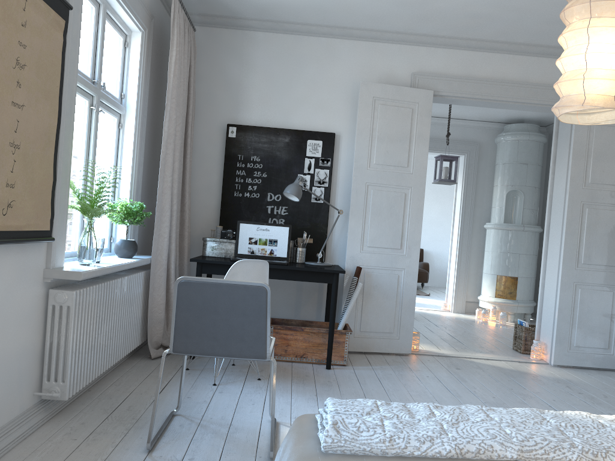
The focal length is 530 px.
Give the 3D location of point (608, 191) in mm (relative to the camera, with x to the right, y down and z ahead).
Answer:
(2667, -430, 4715)

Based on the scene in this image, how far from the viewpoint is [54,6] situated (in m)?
2.38

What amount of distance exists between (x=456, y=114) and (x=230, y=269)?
5190 mm

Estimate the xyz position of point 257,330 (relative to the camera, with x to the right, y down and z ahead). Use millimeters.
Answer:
(-222, 405, 2388)

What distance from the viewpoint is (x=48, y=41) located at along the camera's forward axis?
2.36 meters

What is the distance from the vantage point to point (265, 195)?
4665mm

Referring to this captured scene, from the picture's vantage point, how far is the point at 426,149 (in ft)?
15.3

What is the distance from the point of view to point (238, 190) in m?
4.66

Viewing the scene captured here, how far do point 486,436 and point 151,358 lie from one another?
10.3 ft

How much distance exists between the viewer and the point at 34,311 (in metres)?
2.52

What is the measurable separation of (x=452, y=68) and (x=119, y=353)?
3.62 metres

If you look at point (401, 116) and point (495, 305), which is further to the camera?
point (495, 305)

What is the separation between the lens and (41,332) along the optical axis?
2601mm

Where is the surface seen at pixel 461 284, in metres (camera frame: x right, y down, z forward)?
(2.26, 0.64, 7.80)

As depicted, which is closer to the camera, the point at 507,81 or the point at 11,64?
the point at 11,64

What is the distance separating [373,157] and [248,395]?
7.66ft

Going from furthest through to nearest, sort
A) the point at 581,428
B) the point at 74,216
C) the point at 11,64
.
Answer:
the point at 74,216
the point at 11,64
the point at 581,428

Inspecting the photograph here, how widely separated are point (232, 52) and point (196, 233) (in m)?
1.63

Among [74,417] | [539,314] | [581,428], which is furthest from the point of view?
[539,314]

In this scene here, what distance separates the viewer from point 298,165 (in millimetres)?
4668

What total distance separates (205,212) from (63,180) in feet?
6.77

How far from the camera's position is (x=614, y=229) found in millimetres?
4725

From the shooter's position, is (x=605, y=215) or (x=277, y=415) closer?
(x=277, y=415)
